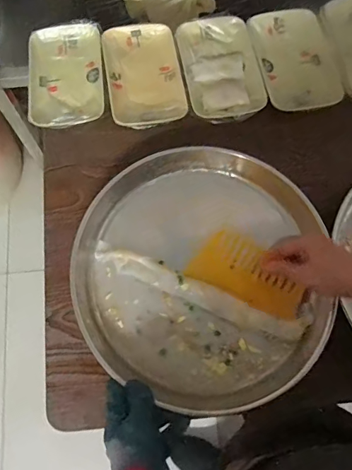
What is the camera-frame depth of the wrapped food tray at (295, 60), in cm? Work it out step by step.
Edge pixels: (282, 10), (313, 109)
True span across the line of sight ≈ 17.2 cm
Span in pixels = √((313 - 282)² + (109 - 10)²) = 104 px
Focal length ≈ 410 px
Distance = focal length × true span / span in pixels = 410 × 17.2 / 104 = 67.8 cm
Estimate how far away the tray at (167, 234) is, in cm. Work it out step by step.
Edge pixels: (202, 146), (202, 417)
True span across the line of sight ≈ 38.3 cm
Span in pixels = 417 - 146 = 271 px
Distance = focal length × true span / span in pixels = 410 × 38.3 / 271 = 57.9 cm
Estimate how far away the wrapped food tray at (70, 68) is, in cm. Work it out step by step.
Edge pixels: (65, 23), (65, 127)
True span across the line of sight ≈ 17.1 cm
Span in pixels = 127 - 23 = 104 px
Distance = focal length × true span / span in pixels = 410 × 17.1 / 104 = 67.4 cm
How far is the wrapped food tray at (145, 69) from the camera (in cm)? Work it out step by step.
Edge pixels: (132, 24), (151, 127)
True span across the line of sight ≈ 17.3 cm
Span in pixels = √((151 - 132)² + (127 - 24)²) = 105 px
Distance = focal length × true span / span in pixels = 410 × 17.3 / 105 = 67.6 cm
